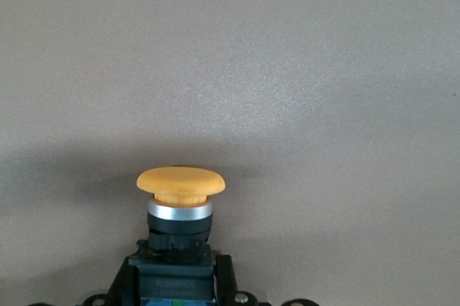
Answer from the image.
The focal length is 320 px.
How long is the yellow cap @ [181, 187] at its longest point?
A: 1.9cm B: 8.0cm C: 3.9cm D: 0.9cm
C
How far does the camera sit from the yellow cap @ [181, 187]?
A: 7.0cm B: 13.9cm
B
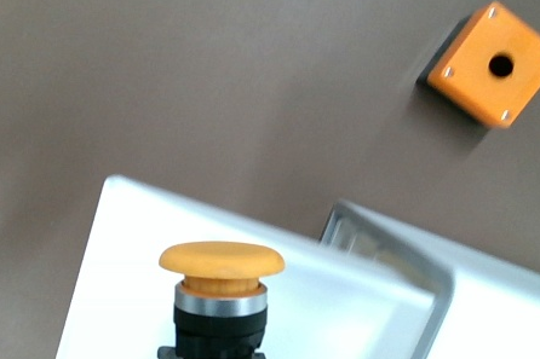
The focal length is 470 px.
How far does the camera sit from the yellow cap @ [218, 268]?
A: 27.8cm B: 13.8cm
B
